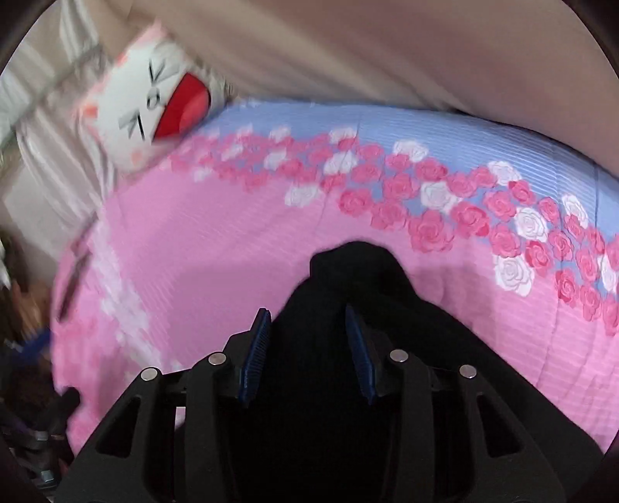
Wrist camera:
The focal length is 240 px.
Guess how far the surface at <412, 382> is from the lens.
Looks like 0.062 m.
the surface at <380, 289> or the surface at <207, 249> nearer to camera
The surface at <380, 289> is closest.
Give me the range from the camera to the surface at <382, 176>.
About 0.201 m from the camera.
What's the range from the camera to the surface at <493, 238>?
Somewhere near 0.134 m.
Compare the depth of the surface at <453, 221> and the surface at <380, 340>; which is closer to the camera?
The surface at <380, 340> is nearer.
